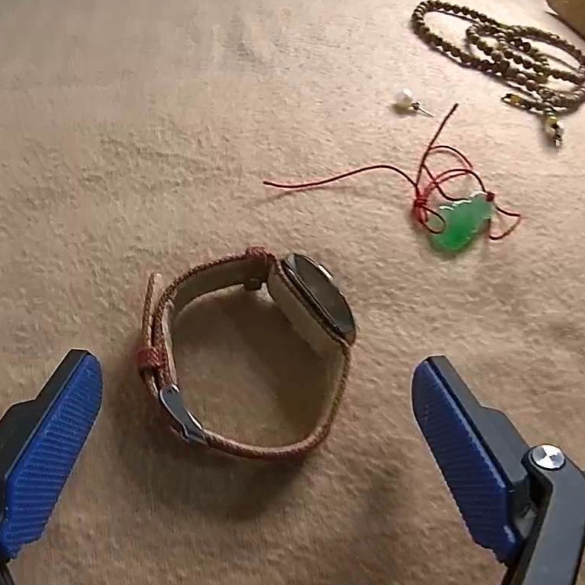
Q1. Before the grasp: does the wristwatch fit within a 10 centimetres grip aperture?
A1. Yes

Q2. How far back from the lens is the wristwatch? In centimetres, please. A rough figure will do. Say it as you would aloud.
A2. Thirteen centimetres

Q3. please estimate depth for the tan blanket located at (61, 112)
In centimetres, please. A rough figure will do. Say it as you would aloud.
A3. Twenty centimetres

